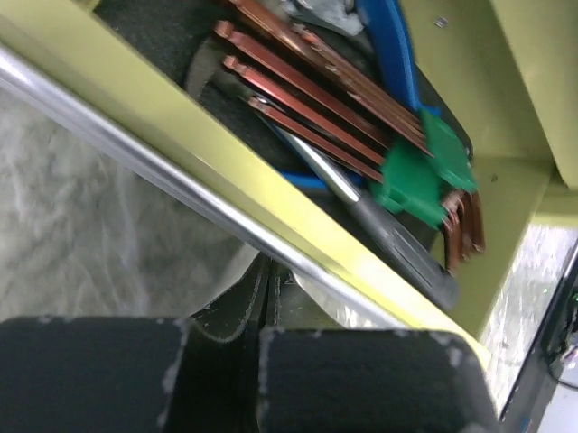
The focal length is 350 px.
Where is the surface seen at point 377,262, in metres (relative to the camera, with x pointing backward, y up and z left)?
(-0.131, -0.016, -0.033)

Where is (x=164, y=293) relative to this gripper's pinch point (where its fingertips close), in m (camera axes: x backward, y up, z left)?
(0.000, -0.014, 0.046)

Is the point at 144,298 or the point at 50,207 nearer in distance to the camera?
the point at 50,207

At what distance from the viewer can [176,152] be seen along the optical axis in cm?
8.7

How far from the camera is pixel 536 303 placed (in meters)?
0.44

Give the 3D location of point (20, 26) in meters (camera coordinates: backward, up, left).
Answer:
(-0.065, 0.036, 0.049)

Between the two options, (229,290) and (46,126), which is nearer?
(229,290)

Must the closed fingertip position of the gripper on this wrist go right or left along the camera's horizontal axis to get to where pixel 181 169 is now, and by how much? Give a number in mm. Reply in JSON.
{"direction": "left", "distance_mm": 21}

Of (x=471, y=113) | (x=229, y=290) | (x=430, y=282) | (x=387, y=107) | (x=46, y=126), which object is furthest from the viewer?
(x=471, y=113)

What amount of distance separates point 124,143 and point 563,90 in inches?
6.70

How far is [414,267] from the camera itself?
16.6cm

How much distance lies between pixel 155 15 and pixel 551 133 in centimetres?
18.1

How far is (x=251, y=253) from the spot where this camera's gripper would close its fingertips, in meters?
0.03

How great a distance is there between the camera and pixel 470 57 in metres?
0.17

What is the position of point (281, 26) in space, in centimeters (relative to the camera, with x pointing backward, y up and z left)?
(-12.1, 6.6, 0.2)

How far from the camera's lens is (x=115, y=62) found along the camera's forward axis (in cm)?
7.6

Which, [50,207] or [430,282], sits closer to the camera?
[50,207]

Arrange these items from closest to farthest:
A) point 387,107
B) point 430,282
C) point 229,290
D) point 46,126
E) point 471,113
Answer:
point 229,290, point 46,126, point 387,107, point 430,282, point 471,113

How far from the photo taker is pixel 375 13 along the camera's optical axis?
0.15m

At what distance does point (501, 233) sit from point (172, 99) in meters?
0.21

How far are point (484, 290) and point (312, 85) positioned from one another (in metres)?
0.16

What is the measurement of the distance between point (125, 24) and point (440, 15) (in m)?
0.14

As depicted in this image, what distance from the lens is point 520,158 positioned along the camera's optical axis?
0.22m

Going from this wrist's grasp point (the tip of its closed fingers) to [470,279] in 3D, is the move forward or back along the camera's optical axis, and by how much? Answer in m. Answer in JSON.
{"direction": "forward", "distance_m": 0.063}

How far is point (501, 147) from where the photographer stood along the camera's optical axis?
0.725 feet

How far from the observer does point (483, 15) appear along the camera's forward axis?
0.492 feet

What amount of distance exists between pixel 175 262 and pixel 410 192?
109mm
